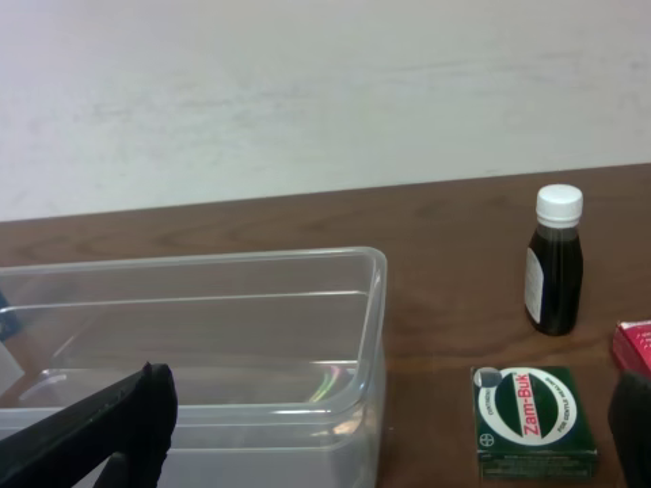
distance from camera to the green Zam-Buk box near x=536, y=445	9.3 inches
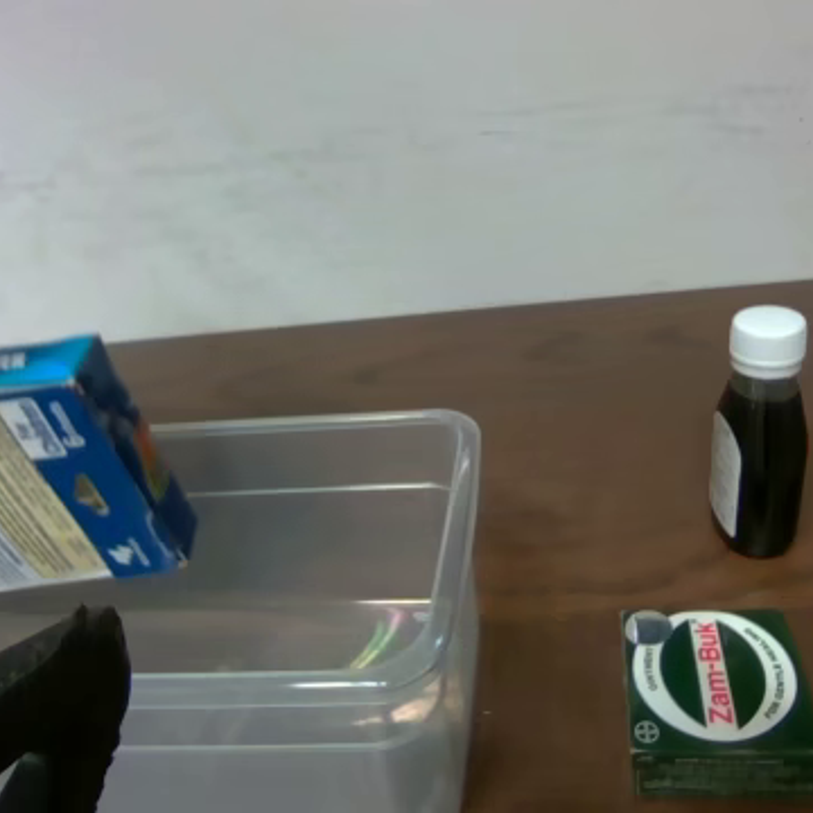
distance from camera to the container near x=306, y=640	12.8 inches
